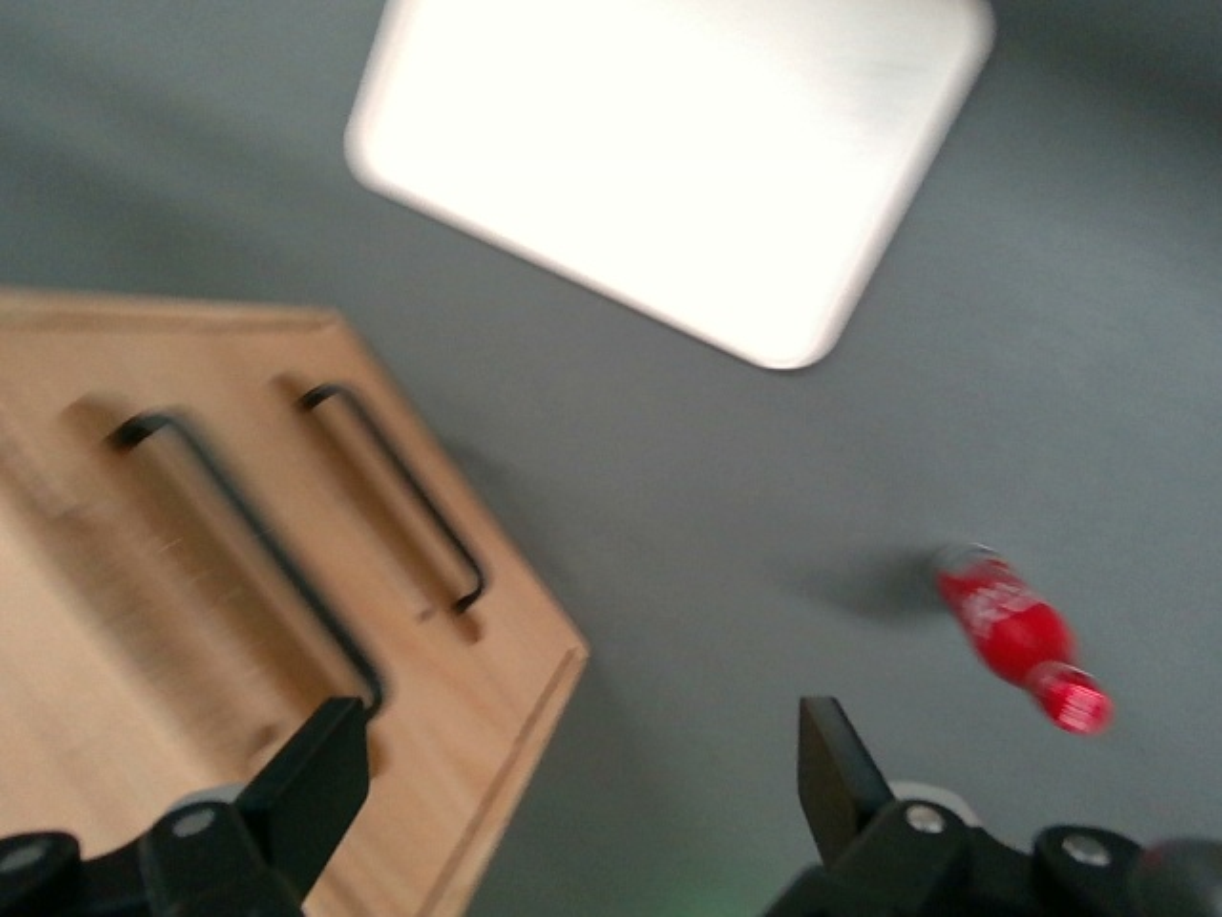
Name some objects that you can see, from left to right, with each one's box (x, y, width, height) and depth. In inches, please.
wooden cabinet: [0, 290, 586, 625], 13.8 in
white rectangular tray: [348, 0, 643, 369], 20.4 in
red soda bottle: [934, 544, 177, 190], 16.9 in

